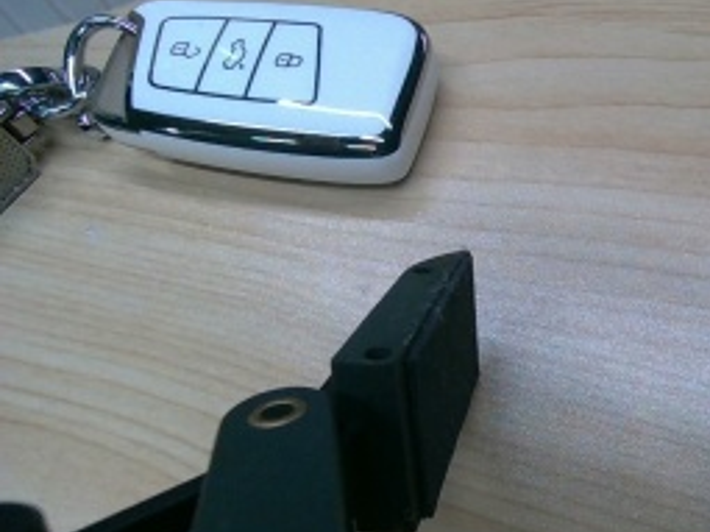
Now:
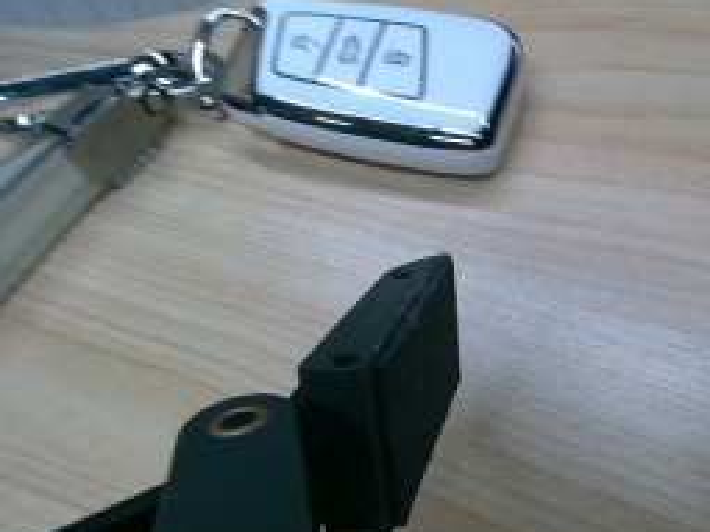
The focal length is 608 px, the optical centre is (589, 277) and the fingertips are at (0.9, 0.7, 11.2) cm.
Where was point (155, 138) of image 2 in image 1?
[30, 164]
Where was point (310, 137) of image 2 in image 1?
[198, 154]
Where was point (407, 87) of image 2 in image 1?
[300, 91]
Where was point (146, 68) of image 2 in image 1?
[8, 87]
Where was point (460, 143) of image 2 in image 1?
[363, 149]
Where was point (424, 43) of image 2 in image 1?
[318, 41]
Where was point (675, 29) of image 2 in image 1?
[602, 11]
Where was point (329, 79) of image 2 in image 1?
[213, 88]
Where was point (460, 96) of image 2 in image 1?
[360, 97]
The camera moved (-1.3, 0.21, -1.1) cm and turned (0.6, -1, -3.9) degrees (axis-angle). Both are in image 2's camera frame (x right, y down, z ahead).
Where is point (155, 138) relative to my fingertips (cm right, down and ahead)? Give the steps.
In image 1: (30, 164)
Lens distortion: small
Corrected for the turn = (30, 164) rotated by (-0.6, 1, 3.9) degrees = (59, 136)
Disparity in x = 59 - 155 = -96 px
Pixels from centre = 59 - 589 = -530 px
Depth = (focal length * move right - pixels from centre * move ahead) / disparity = (608 * (-1.3) - (-530) * (-1.1)) / (-96) = (-790.4 - 583) / (-96) = -1373.4 / (-96) = 14.3 cm
Right of the camera = (x - centre x) * depth / focal length = (155 - 589) * 14.3 / 608 = -10.2 cm
Down from the camera = (y - centre y) * depth / focal length = (138 - 277) * 14.3 / 608 = -3.3 cm
From the fingertips = (right, down, depth) - fingertips = (-10.2, -3.3, 14.3) - (0.9, 0.7, 11.2) = (-11.1, -4.0, 3.1) cm
Between the fingers? no
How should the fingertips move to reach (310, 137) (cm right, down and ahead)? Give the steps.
In image 1: (198, 154)
Lens distortion: small
Corrected for the turn = (198, 154) rotated by (-0.6, 1, 3.9) degrees = (223, 136)
Disparity in x = 223 - 310 = -87 px
Pixels from centre = 223 - 589 = -366 px
Depth = (focal length * move right - pixels from centre * move ahead) / disparity = (608 * (-1.3) - (-366) * (-1.1)) / (-87) = (-790.4 - 402.6) / (-87) = -1193 / (-87) = 13.7 cm
Right of the camera = (x - centre x) * depth / focal length = (310 - 589) * 13.7 / 608 = -6.3 cm
Down from the camera = (y - centre y) * depth / focal length = (137 - 277) * 13.7 / 608 = -3.2 cm
From the fingertips = (right, down, depth) - fingertips = (-6.3, -3.2, 13.7) - (0.9, 0.7, 11.2) = (-7.2, -3.9, 2.5) cm
Between the fingers? no
